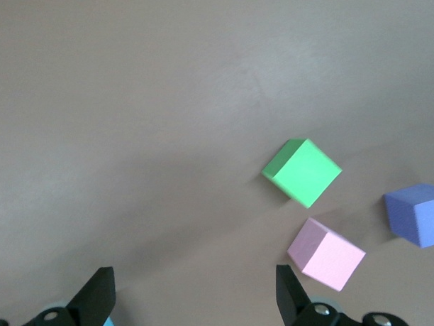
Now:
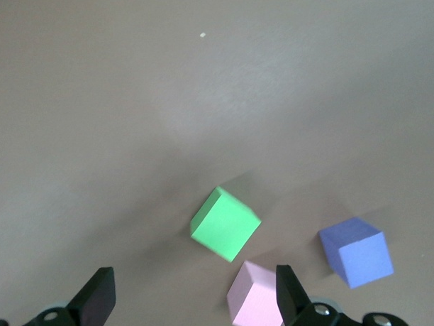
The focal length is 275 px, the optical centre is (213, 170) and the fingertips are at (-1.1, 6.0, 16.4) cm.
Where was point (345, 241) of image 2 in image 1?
[419, 200]
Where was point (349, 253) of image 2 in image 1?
[425, 210]
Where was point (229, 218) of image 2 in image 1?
[311, 164]
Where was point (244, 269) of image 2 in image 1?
[309, 224]
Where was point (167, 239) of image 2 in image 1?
[232, 192]
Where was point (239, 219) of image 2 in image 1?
[320, 165]
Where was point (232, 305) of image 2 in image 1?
[297, 257]
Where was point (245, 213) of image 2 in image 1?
[326, 161]
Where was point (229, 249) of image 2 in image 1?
[308, 195]
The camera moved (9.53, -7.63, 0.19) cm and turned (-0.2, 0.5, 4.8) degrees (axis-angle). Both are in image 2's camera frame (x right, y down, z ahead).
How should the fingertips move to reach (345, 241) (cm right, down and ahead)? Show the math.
Match in image 1: (419, 200)
Lens distortion: small
With the camera's turn undone = (419, 200) rotated by (0.2, -0.5, -4.8) degrees = (417, 182)
Disparity in x = 417 - 345 = 72 px
Pixels from centre = 417 - 213 = 204 px
Depth = (focal length * move right - pixels from centre * move ahead) / disparity = (275 * 9.53 - 204 * 0.19) / 72 = (2620.75 - 38.76) / 72 = 2581.99 / 72 = 35.9 cm
Right of the camera = (x - centre x) * depth / focal length = (345 - 213) * 35.9 / 275 = 17.2 cm
Down from the camera = (y - centre y) * depth / focal length = (241 - 170) * 35.9 / 275 = 9.3 cm
From the fingertips = (right, down, depth) - fingertips = (17.2, 9.3, 35.9) - (-1.1, 6.0, 16.4) = (18.3, 3.3, 19.5) cm
Would the fingertips close on that exact spot? no
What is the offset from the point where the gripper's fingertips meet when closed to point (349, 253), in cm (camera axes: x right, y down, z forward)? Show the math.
Match in image 1: (425, 210)
Lens distortion: small
With the camera's turn undone = (425, 210) rotated by (0.2, -0.5, -4.8) degrees = (424, 191)
Disparity in x = 424 - 349 = 75 px
Pixels from centre = 424 - 213 = 211 px
Depth = (focal length * move right - pixels from centre * move ahead) / disparity = (275 * 9.53 - 211 * 0.19) / 75 = (2620.75 - 40.09) / 75 = 2580.66 / 75 = 34.4 cm
Right of the camera = (x - centre x) * depth / focal length = (349 - 213) * 34.4 / 275 = 17.0 cm
Down from the camera = (y - centre y) * depth / focal length = (253 - 170) * 34.4 / 275 = 10.4 cm
From the fingertips = (right, down, depth) - fingertips = (17.0, 10.4, 34.4) - (-1.1, 6.0, 16.4) = (18.1, 4.4, 18.0) cm
Would the fingertips close on that exact spot? no
